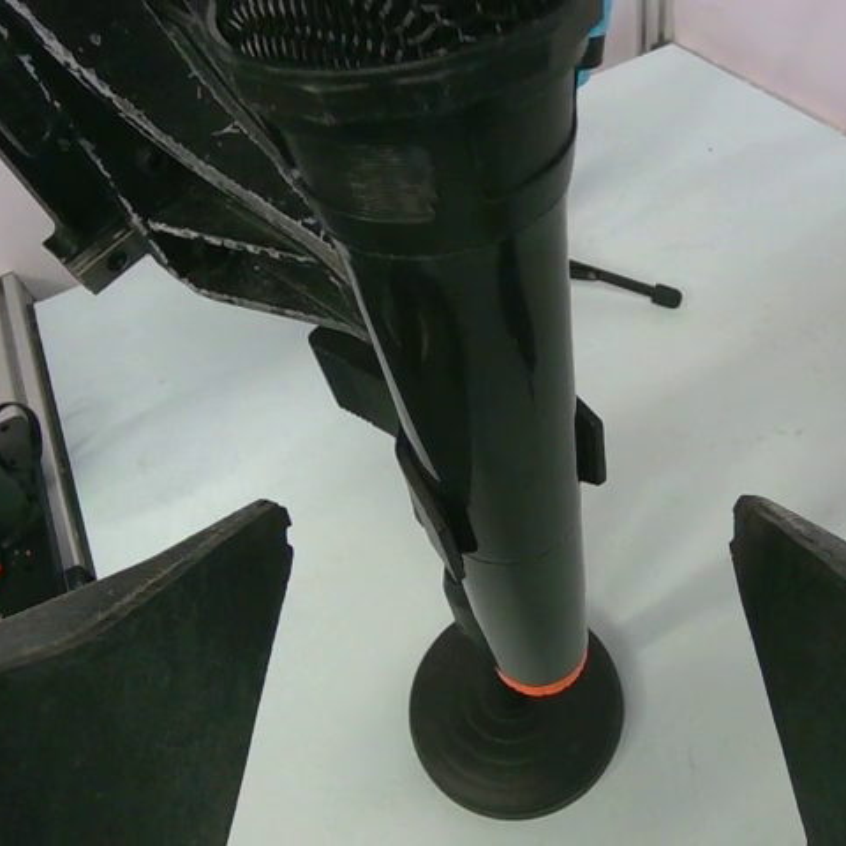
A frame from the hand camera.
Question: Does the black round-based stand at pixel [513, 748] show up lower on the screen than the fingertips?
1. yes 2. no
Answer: 1.

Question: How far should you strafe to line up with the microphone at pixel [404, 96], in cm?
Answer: left by 1.3 cm

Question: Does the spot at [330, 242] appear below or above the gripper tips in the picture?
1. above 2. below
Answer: 1.

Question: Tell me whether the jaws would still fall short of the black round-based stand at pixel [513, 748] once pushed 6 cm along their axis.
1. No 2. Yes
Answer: 1.

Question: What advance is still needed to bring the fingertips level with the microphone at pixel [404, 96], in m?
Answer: 0.008 m

